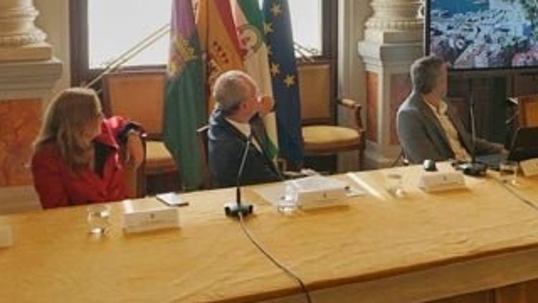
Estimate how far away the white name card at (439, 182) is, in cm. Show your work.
Edge pixels: (419, 183), (465, 179)
Real size parallel to the image plane: about 17.6 cm
Size in pixels = sqrt((465 - 419)^2 + (183 - 179)^2) = 46 px
Focal length: about 920 px
Depth = focal length * real size / size in pixels = 920 * 17.6 / 46 = 352.0 cm
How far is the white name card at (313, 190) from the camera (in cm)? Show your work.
Edge pixels: (284, 196), (348, 188)
Real size parallel to the image plane: about 22.6 cm
Size in pixels = sqrt((348 - 284)^2 + (196 - 188)^2) = 64 px
Depth = focal length * real size / size in pixels = 920 * 22.6 / 64 = 324.9 cm
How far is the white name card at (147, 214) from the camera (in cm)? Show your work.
Edge pixels: (121, 218), (179, 211)
Real size parallel to the image plane: about 18.8 cm
Size in pixels = sqrt((179 - 121)^2 + (218 - 211)^2) = 58 px
Depth = focal length * real size / size in pixels = 920 * 18.8 / 58 = 298.2 cm
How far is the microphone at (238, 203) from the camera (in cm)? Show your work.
Edge pixels: (250, 141), (227, 216)
Real size parallel to the image plane: about 26.5 cm
Size in pixels = sqrt((250 - 227)^2 + (216 - 141)^2) = 78 px
Depth = focal length * real size / size in pixels = 920 * 26.5 / 78 = 312.6 cm
